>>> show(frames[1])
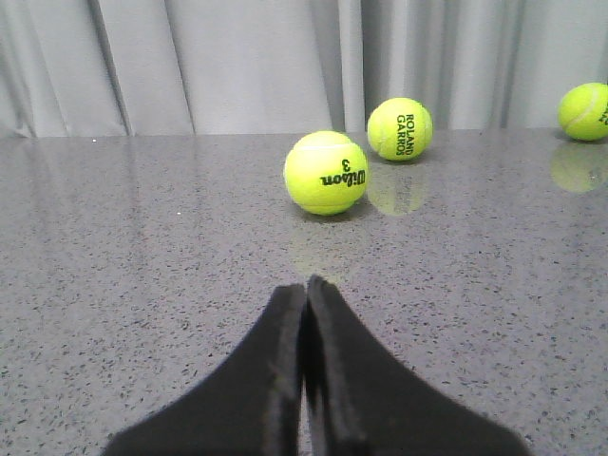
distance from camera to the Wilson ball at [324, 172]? I'd say 345 millimetres.
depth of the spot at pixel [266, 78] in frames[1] That's 623 millimetres.
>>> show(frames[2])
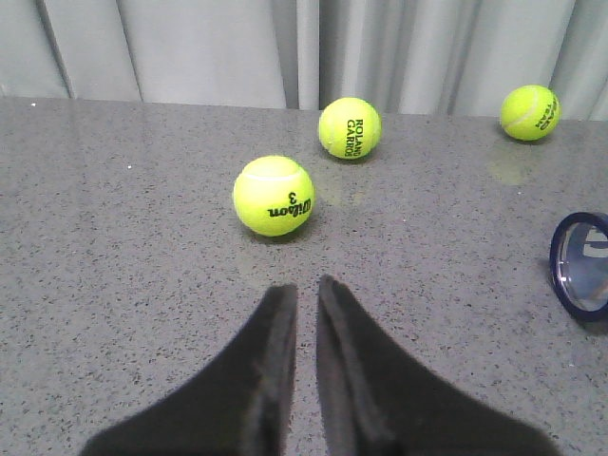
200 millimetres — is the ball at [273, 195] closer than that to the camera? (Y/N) N
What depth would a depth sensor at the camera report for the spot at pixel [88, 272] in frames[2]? About 362 millimetres.
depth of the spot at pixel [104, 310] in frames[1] Around 277 millimetres.
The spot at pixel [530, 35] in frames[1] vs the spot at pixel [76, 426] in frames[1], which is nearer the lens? The spot at pixel [76, 426] in frames[1] is in front.
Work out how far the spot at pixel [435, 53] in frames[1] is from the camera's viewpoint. Its depth is about 613 millimetres.
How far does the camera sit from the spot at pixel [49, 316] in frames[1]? 273 millimetres.
